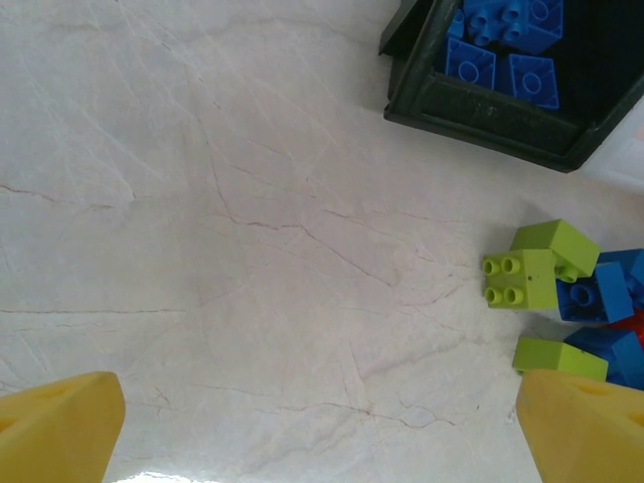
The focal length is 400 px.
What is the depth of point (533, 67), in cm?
23.4
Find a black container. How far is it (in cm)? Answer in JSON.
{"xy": [598, 55], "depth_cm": 21.5}
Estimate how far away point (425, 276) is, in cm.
22.3
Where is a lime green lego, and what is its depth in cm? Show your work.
Position in the image: (519, 276)
Edges: (519, 251), (521, 308)
Apparent size = sqrt((521 - 519)^2 + (308 - 251)^2) = 57 px
Physical size ≈ 3.0 cm
Distance = focal length * physical size / apparent size = 400 * 3.0 / 57 = 21.1 cm
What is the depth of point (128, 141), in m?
0.190
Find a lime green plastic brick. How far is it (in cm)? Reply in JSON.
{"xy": [576, 251], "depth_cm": 21.4}
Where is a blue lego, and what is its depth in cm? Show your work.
Position in the image: (598, 299)
Edges: (587, 277), (600, 323)
Apparent size = sqrt((600 - 587)^2 + (323 - 277)^2) = 48 px
Physical size ≈ 2.6 cm
Distance = focal length * physical size / apparent size = 400 * 2.6 / 48 = 21.7 cm
